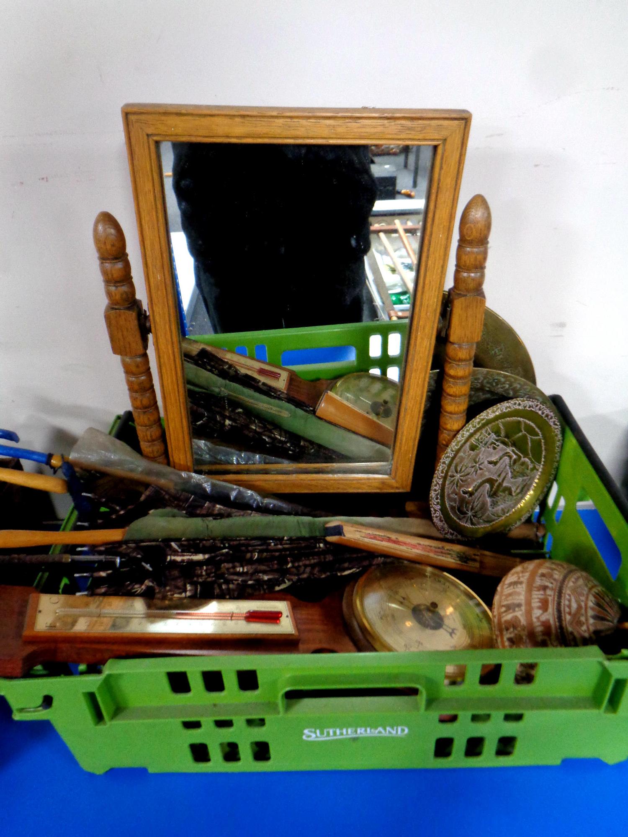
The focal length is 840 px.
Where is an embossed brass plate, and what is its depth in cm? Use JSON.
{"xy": [496, 470], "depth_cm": 85.8}
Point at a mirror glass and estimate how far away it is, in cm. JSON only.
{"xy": [293, 295], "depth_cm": 87.9}
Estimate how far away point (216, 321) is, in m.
0.90
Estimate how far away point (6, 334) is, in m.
1.01
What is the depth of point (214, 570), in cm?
79.2
